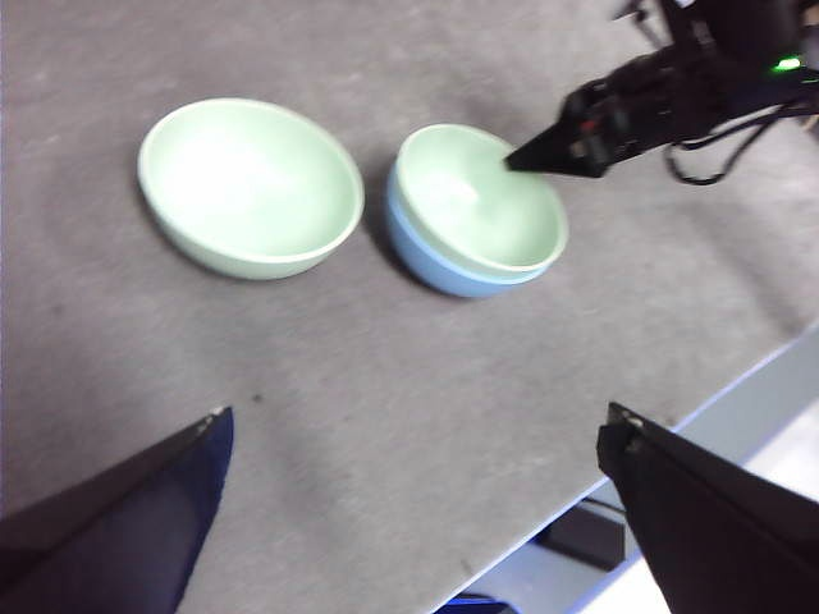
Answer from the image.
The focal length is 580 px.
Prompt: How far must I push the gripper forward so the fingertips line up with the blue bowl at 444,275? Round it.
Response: 27 centimetres

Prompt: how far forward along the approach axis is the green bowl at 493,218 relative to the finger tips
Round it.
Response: 36 centimetres

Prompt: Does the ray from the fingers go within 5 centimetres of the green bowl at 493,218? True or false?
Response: False

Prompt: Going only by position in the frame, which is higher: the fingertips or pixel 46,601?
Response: The fingertips

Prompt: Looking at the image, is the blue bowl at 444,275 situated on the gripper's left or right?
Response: Right

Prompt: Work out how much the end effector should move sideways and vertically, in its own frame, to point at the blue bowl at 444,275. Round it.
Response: 2 centimetres to the right, 5 centimetres down

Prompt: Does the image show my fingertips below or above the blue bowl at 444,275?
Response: Below

